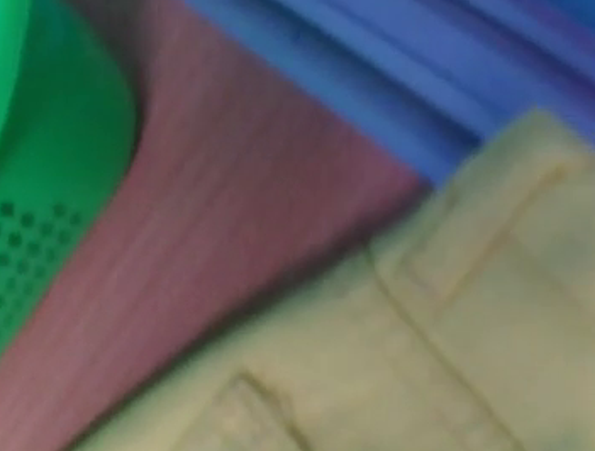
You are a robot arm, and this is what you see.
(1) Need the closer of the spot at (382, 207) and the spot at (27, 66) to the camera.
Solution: spot at (27, 66)
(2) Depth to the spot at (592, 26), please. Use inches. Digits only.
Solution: 8
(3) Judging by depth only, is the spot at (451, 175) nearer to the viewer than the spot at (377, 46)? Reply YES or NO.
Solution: YES
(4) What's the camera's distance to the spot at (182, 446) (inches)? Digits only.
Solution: 8
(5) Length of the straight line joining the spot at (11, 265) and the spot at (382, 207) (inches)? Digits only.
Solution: 4
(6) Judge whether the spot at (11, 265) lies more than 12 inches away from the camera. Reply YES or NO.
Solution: NO
